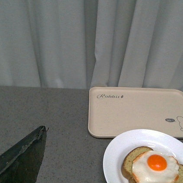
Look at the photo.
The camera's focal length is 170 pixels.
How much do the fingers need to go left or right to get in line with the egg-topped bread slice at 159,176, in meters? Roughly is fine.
right: 0.11 m
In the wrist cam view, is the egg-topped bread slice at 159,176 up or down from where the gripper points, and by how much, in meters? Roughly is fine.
down: 0.23 m
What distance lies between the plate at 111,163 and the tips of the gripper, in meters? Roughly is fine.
0.30 m
